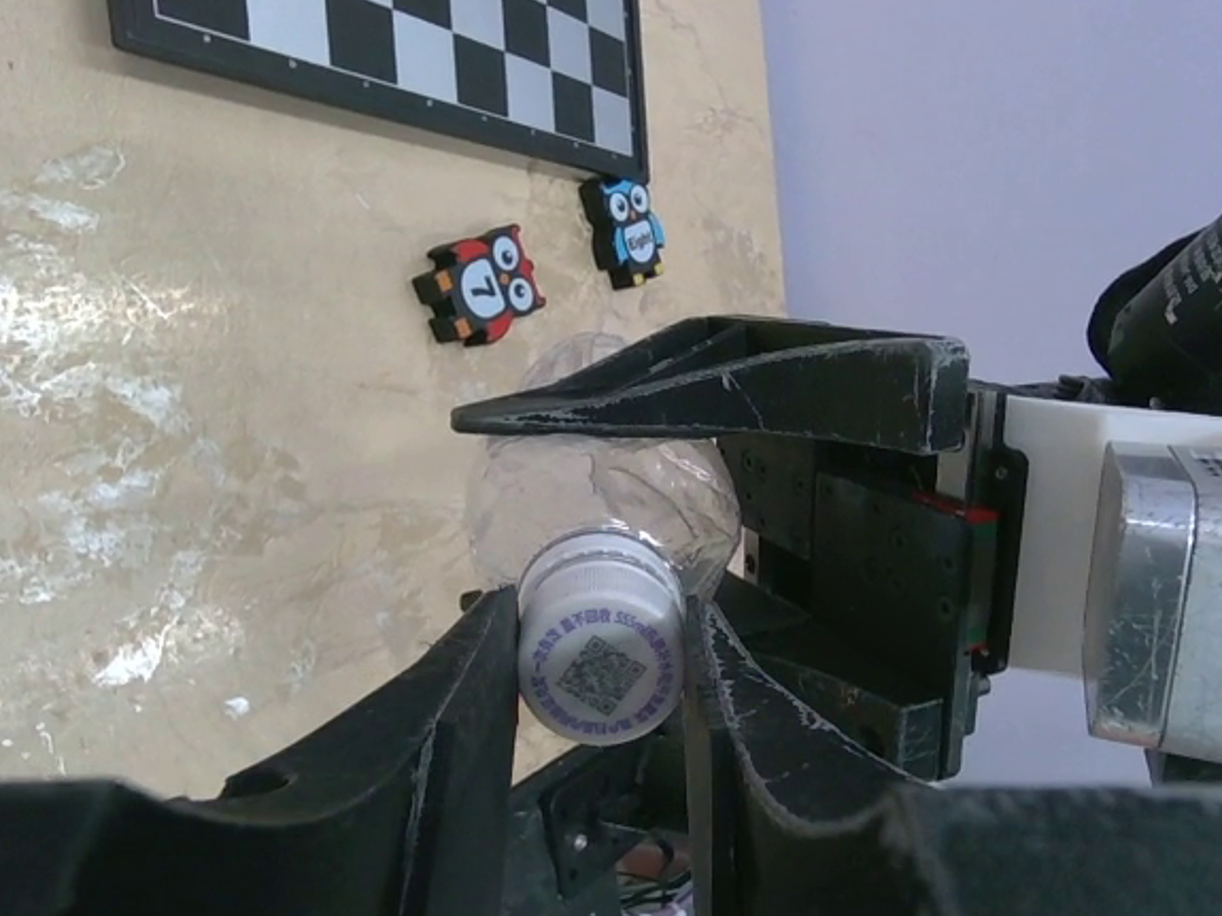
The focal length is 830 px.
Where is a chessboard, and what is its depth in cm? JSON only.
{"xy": [511, 52], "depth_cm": 44.4}
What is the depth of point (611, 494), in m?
0.193
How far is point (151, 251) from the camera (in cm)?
32.2
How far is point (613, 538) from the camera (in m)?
0.153
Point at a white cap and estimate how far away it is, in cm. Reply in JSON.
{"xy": [600, 598], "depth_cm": 13.5}
